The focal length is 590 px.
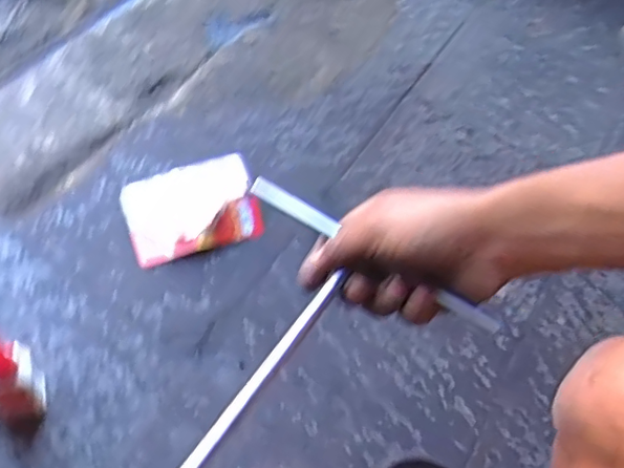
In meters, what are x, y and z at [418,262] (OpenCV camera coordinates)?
(0.065, 0.018, 0.399)

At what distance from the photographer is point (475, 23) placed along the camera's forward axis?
1.171 meters

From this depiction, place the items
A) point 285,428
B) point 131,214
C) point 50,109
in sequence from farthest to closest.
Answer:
point 50,109 → point 131,214 → point 285,428

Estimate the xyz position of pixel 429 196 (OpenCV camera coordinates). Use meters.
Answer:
(0.070, -0.024, 0.394)

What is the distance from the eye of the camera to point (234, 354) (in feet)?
2.237

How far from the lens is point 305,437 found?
659mm

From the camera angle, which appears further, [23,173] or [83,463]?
[23,173]

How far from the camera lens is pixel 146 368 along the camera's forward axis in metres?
0.647

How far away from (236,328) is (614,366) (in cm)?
44.4

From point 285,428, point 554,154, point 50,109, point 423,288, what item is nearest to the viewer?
point 423,288

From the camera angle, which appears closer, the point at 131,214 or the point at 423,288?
the point at 423,288

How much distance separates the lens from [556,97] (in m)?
1.095

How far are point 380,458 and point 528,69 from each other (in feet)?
2.499

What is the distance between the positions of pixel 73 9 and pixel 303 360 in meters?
0.735

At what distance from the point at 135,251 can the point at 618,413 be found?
543 mm

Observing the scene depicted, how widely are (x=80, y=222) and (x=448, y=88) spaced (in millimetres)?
651

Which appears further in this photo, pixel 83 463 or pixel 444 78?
pixel 444 78

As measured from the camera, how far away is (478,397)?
0.746m

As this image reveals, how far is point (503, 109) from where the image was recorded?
1.032 meters

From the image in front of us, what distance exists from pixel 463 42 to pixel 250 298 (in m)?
0.678

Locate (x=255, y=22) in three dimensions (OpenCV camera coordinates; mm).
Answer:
(-101, -369, 1018)

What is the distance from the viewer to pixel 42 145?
769mm

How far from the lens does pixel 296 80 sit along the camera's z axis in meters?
1.012
